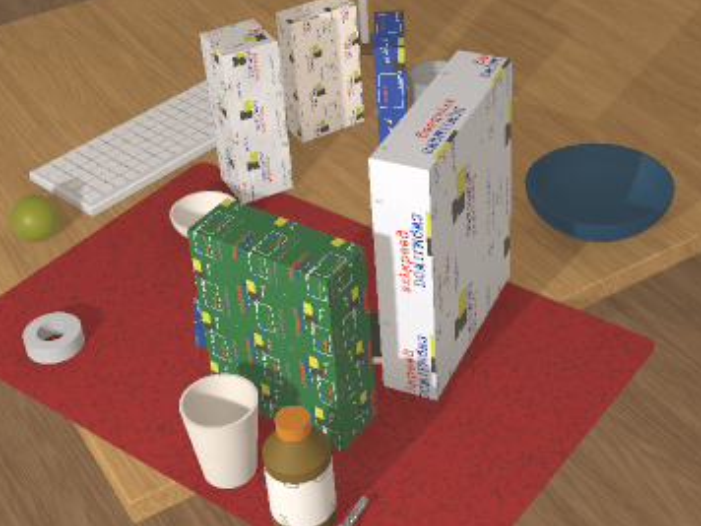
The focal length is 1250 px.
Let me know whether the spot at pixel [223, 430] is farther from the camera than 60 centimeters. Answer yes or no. yes
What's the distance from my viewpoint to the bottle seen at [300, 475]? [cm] 107 centimeters, roughly.
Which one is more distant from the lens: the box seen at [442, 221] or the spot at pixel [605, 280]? I'd go with the spot at pixel [605, 280].
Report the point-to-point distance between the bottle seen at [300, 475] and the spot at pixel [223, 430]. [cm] Around 9 centimeters.
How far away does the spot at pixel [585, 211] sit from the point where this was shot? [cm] It's 147 centimeters away.
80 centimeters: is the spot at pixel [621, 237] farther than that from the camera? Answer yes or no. yes
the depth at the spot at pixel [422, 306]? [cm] Its depth is about 118 centimeters.
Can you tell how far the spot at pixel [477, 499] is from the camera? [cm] That's 114 centimeters.
